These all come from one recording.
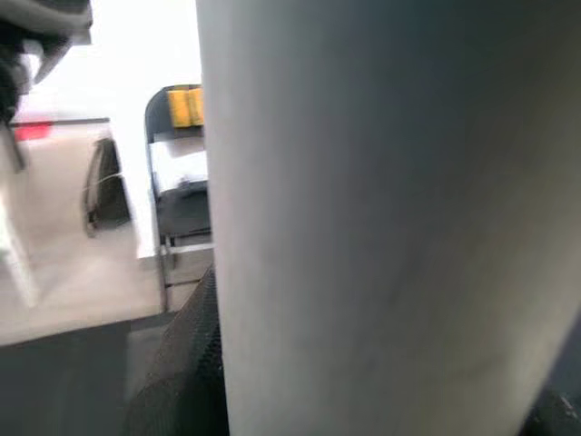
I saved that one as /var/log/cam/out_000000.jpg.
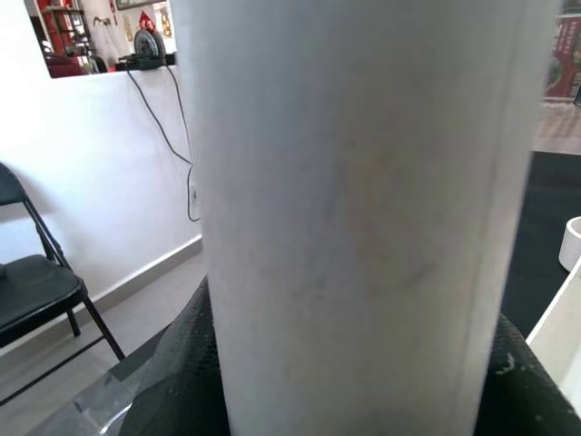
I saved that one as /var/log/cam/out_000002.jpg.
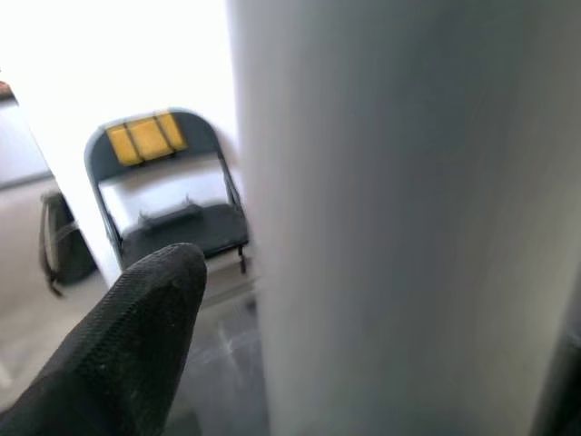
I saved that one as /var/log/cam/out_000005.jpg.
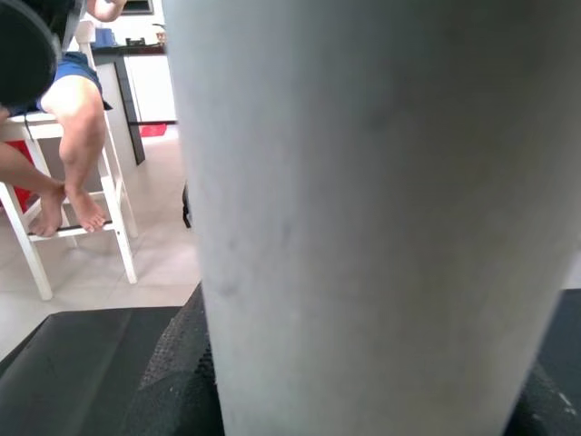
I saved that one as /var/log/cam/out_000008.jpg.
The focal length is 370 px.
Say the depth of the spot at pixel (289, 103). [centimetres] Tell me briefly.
It's roughly 4.4 cm from the lens.
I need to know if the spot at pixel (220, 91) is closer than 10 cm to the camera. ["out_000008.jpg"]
yes
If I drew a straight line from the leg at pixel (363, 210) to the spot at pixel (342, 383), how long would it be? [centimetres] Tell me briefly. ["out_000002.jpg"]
The distance is about 2.9 cm.
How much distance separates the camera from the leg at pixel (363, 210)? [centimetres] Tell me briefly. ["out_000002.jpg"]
It's about 4.8 cm away.
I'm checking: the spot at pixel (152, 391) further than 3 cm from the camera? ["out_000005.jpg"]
yes
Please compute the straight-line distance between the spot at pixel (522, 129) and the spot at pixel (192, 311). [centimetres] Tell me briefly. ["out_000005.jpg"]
approx 7.9 cm
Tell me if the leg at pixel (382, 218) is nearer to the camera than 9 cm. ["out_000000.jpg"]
yes
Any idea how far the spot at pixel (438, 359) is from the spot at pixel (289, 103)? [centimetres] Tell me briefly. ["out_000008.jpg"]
~4.2 cm
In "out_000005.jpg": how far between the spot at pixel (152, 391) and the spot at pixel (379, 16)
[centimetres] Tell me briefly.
Somewhere around 8.8 cm.
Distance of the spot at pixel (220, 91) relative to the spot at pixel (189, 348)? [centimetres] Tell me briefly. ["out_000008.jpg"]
About 4.6 cm, straight-line.
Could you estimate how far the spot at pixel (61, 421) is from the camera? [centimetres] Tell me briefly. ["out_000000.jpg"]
21.5 cm from the camera.
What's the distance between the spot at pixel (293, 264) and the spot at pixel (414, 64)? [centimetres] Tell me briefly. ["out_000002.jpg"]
Roughly 3.0 cm in a straight line.
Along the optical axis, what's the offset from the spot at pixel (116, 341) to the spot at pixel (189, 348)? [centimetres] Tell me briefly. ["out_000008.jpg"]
-20.3 cm, approximately.
